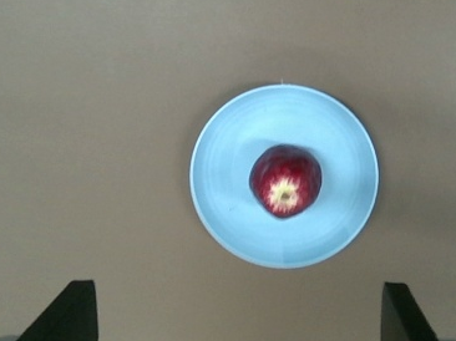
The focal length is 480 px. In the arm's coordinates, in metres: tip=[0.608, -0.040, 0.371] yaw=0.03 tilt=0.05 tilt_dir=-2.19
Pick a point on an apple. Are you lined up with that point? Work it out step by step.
Apple: at (285, 181)
Where the gripper would land: (269, 148)
Error right in the picture ≈ 0.016 m
Error up in the picture ≈ -0.024 m
Picture right, in the arm's axes = (cos(yaw), sin(yaw)) = (cos(0.03), sin(0.03)) = (1.000, 0.030)
Picture up, in the arm's axes = (-sin(yaw), cos(yaw)) = (-0.030, 1.000)
Move = error right × picture right + error up × picture up = 0.016 × (1.000, 0.030) + (-0.024) × (-0.030, 1.000) = (0.017, -0.024) m
Goal = tip + move = (0.608, -0.040) + (0.017, -0.024) = (0.625, -0.064) m
Distance to move = √(0.017² + (-0.024)²) = 0.029 m
Lined up (within 0.02 m)? 0.029 ≥ 0.02, so no
